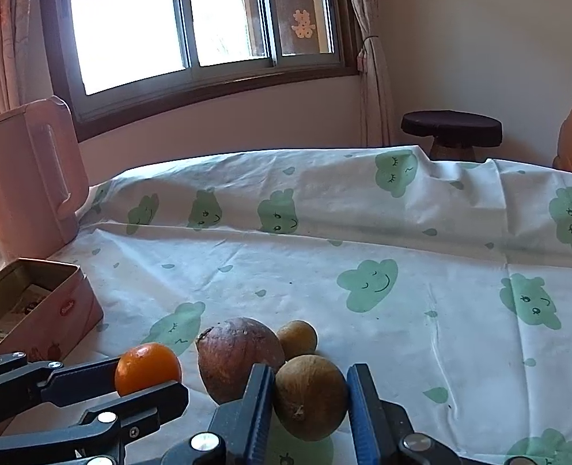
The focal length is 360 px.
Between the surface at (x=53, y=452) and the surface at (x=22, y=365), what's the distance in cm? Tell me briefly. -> Around 8.5cm, point to point.
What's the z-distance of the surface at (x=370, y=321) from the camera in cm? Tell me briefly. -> 22.2cm.
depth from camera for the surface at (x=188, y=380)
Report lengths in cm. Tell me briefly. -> 19.5cm or so.
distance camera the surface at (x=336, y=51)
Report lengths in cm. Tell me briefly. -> Close to 205.8cm.
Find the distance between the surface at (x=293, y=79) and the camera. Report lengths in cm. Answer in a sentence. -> That's 176.9cm.
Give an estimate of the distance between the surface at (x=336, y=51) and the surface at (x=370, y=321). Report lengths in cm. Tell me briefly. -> Around 222.7cm.
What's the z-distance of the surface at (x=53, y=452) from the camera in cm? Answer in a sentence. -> I'd estimate 8.0cm.
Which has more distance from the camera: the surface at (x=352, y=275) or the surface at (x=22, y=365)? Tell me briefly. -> The surface at (x=352, y=275).
